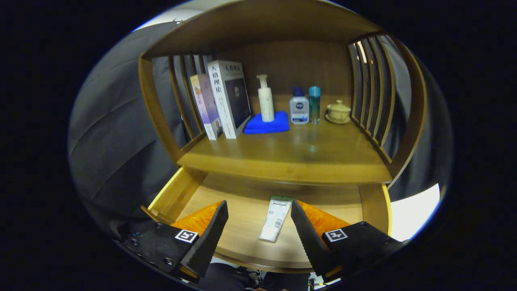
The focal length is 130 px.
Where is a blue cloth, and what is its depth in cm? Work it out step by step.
Location: (257, 126)
Edge pixels: (246, 125), (287, 120)
Span in the image = √((287 - 246)² + (125 - 120)²) = 41 px
Physical span ≈ 13.0 cm
Depth = focal length · physical span / span in the image = 130 · 13.0 / 41 = 41.2 cm
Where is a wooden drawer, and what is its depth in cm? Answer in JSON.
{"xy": [356, 203], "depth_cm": 24.2}
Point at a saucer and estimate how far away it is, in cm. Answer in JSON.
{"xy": [347, 120], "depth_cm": 35.7}
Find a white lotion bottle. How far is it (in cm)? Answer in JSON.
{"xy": [264, 90], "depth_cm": 36.9}
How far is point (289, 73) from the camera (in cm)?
38.5
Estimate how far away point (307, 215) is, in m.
0.102
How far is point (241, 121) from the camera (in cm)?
41.1
